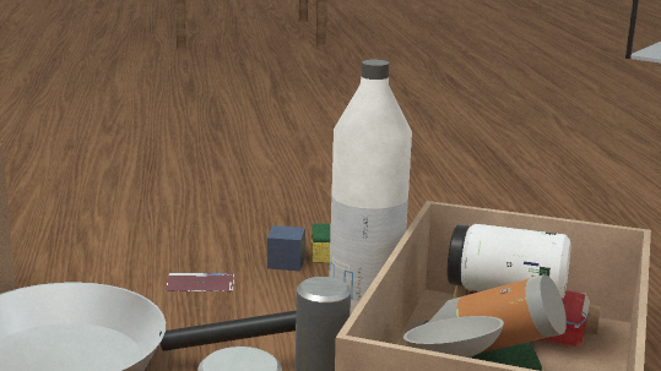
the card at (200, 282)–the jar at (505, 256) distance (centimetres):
41
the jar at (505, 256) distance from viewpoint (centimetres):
107
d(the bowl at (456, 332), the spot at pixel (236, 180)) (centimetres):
74
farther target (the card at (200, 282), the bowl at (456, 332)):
card
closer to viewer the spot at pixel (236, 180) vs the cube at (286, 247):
cube at (286, 247)
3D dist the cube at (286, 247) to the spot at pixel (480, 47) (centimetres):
157
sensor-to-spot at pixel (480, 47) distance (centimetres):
273
